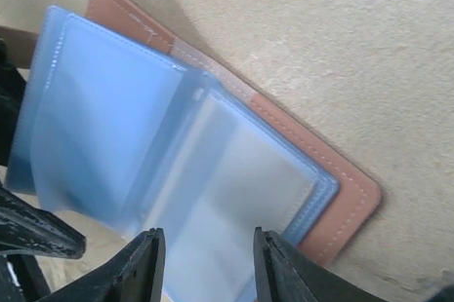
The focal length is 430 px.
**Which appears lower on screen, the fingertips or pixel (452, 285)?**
pixel (452, 285)

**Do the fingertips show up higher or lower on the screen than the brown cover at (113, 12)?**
lower

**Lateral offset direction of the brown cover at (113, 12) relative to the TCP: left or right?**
left

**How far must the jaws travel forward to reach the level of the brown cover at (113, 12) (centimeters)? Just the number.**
11.3

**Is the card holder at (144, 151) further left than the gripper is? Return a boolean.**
true

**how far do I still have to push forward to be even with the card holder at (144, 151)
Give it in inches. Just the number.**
1.9

